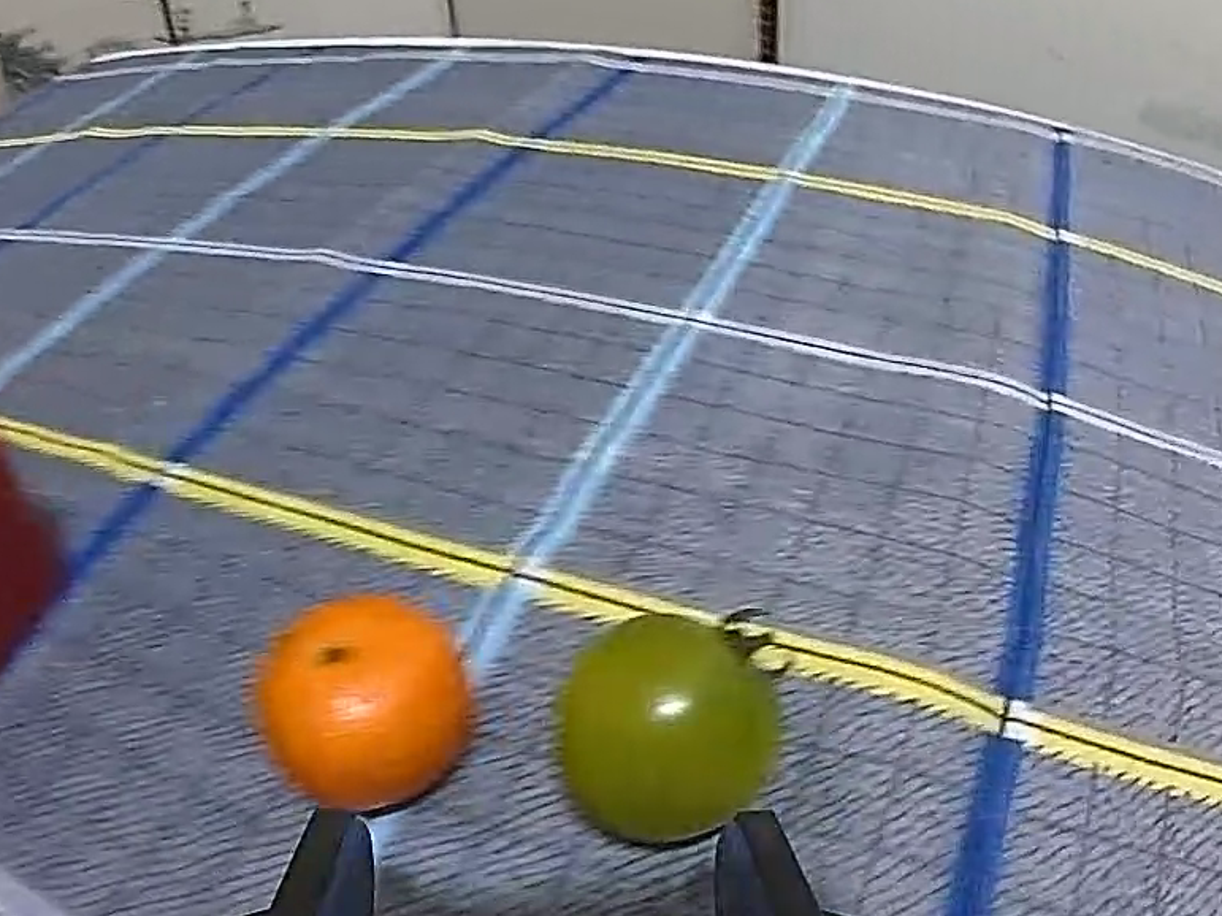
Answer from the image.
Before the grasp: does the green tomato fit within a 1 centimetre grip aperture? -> No.
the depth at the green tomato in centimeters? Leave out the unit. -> 14.3
